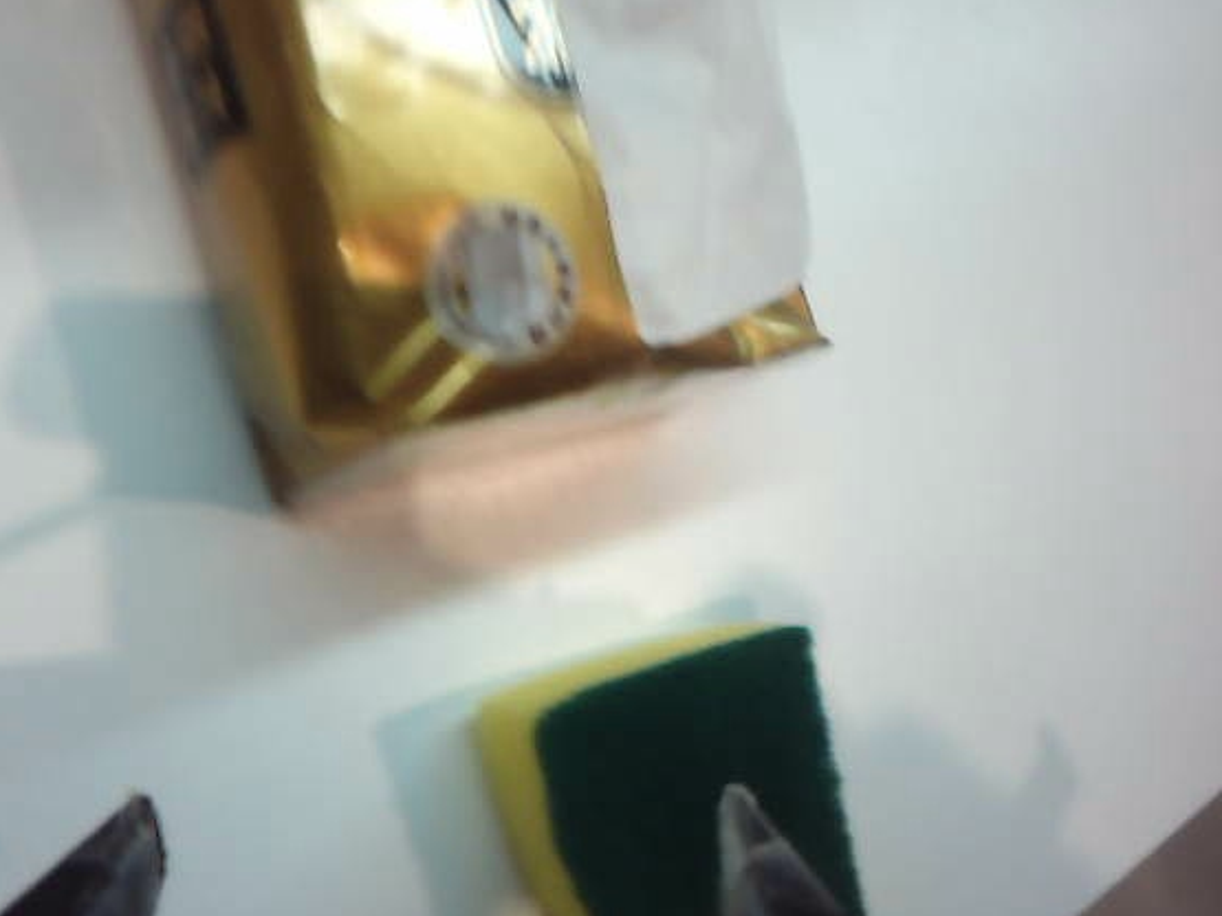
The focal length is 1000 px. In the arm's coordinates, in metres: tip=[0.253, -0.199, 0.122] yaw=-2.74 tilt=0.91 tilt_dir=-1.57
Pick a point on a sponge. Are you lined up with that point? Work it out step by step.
Sponge: pixel (613, 751)
Going straight down, the gripper lands at: (232, 789)
Error right in the picture ≈ 0.062 m
Error up in the picture ≈ 0.008 m
Picture right, in the arm's axes = (cos(yaw), sin(yaw)) = (cos(-2.74), sin(-2.74)) = (-0.920, -0.391)
Picture up, in the arm's axes = (-sin(yaw), cos(yaw)) = (0.391, -0.920)
Move = error right × picture right + error up × picture up = 0.062 × (-0.920, -0.391) + 0.008 × (0.391, -0.920) = (-0.054, -0.032) m
Target = tip + move = (0.253, -0.199) + (-0.054, -0.032) = (0.199, -0.231) m
Length of the move = √((-0.054)² + (-0.032)²) = 0.063 m
Lined up (within 0.02 m)? 0.063 ≥ 0.02, so no
